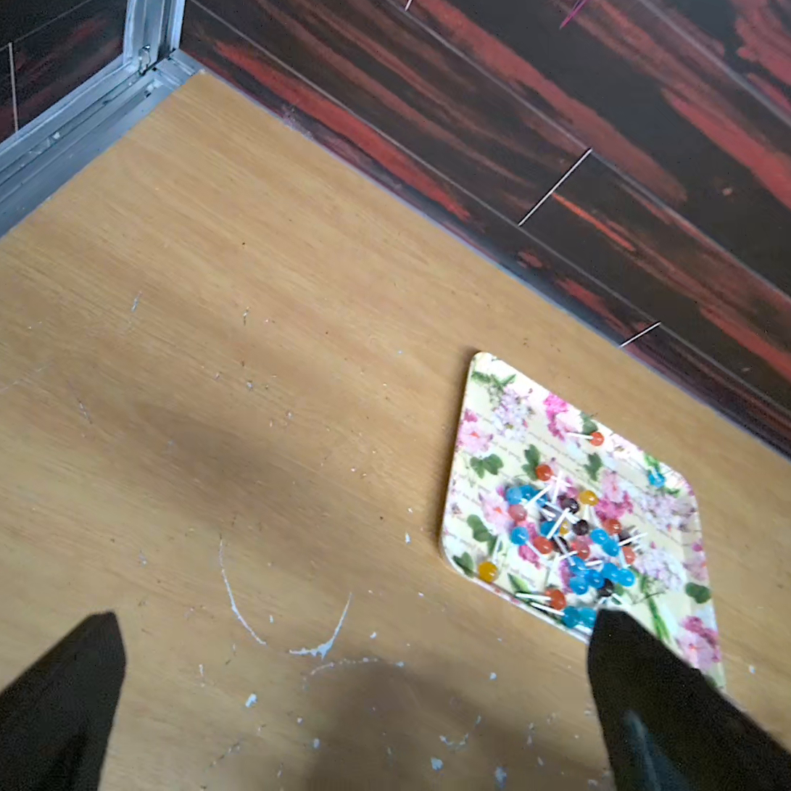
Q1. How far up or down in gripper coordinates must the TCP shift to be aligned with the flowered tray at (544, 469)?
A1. Go 19.8 centimeters down.

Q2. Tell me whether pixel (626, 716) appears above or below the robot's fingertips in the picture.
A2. In the picture, pixel (626, 716) is below the robot's fingertips.

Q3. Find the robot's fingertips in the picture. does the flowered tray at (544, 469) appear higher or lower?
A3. The flowered tray at (544, 469) is higher in the picture.

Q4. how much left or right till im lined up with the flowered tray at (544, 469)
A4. 18.2 centimeters right, approximately.

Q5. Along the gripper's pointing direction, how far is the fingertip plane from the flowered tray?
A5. That'd be 29.7 centimeters.

